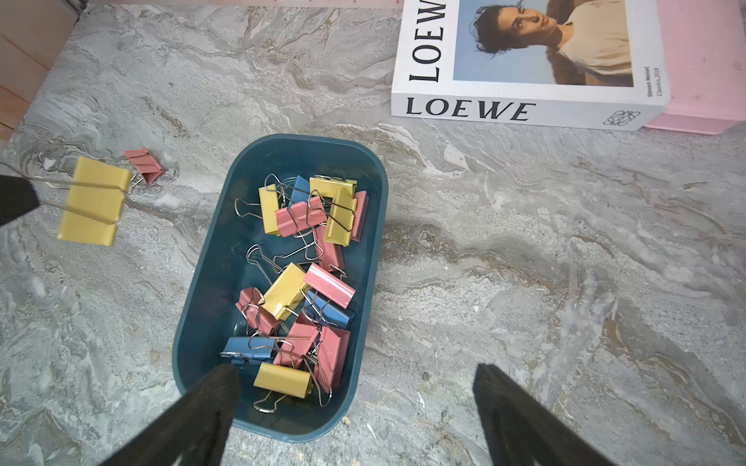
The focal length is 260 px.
Q: Facing the camera, which way do I nudge the yellow clip near [283, 296] so it gets nearer the book, my left or right?
A: left
Q: If the image is rotated 180 degrees, which side of the book does the pink binder clip near [319, 279] end up on: right or left?
A: right
Q: If a gradient fades the image to black at its top edge, which of the pink binder clip near [319, 279] or the book would be dimmed more?
A: the book
Q: In pixel coordinates with the origin at the top-left and y increasing downward, which has the larger y value: the book or the pink binder clip near [319, 279]?
A: the pink binder clip
